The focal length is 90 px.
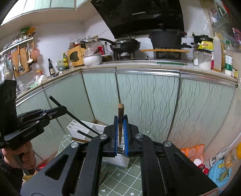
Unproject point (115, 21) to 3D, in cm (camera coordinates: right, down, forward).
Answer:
(-5.1, -88.6, 82.8)

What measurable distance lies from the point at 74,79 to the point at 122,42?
587mm

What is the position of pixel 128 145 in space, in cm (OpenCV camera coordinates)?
(0.8, 4.2, 7.2)

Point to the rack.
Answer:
[84, 128]

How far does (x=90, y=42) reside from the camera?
3.345 feet

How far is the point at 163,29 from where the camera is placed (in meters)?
0.578

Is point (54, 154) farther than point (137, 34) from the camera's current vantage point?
No

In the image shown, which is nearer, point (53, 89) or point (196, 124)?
point (196, 124)

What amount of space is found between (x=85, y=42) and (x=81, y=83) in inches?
21.31

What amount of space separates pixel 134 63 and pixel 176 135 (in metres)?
0.627

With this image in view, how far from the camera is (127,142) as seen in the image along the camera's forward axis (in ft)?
0.244

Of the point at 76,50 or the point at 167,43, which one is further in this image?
the point at 76,50

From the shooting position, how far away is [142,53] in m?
1.033

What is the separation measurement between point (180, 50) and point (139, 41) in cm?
62.9

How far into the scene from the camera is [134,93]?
2.181ft

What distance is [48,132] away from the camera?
654 millimetres

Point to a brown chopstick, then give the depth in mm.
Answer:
[120, 116], 113 mm

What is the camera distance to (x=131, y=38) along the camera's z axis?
2.406 feet

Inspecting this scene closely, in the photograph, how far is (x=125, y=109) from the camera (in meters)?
0.794
